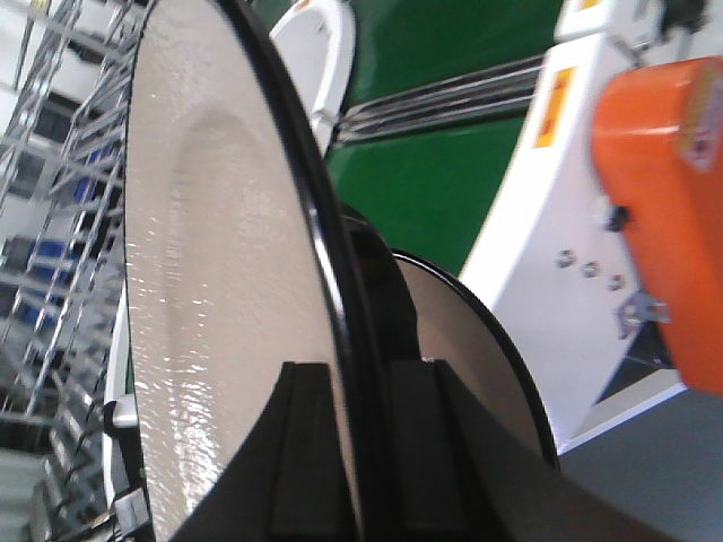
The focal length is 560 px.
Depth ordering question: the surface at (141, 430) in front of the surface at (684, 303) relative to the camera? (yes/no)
Yes
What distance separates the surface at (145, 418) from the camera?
Around 24.3 centimetres
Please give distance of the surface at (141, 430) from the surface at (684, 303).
Around 53.9 centimetres
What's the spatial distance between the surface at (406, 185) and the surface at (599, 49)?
Around 36.2 centimetres
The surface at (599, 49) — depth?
Around 54.5 centimetres
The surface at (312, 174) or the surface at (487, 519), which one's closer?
The surface at (487, 519)
